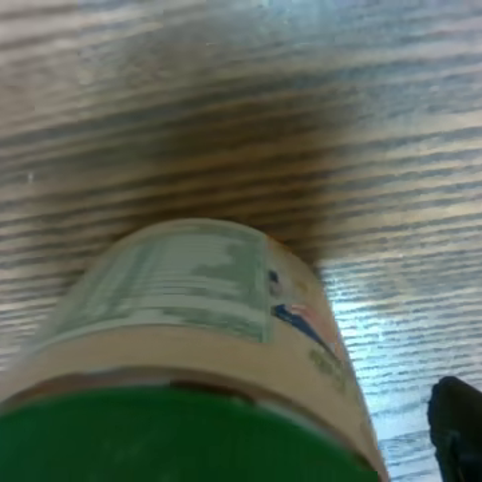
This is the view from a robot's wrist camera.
Measured left/right from the fingertips, the round container at (182, 334) sits 0.008 metres left.
From the hand camera's perspective, the round container at (182, 334) is offset from the gripper centerline by 0.034 metres up.
